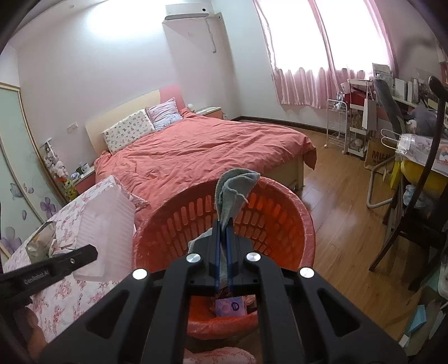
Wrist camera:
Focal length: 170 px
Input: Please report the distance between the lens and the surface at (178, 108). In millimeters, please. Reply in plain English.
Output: The range from the camera to the surface at (178, 108) is 2372 millimeters.
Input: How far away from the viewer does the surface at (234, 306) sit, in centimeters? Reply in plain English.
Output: The camera sees the surface at (234, 306) at a depth of 30.8 centimeters.
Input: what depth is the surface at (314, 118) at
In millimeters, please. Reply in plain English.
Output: The surface at (314, 118) appears at a camera distance of 2059 millimeters.
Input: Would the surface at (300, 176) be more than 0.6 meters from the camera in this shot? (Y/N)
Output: Y
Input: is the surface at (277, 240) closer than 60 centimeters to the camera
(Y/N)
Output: Y
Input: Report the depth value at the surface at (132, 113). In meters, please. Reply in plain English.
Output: The surface at (132, 113) is at a depth of 2.032 meters.
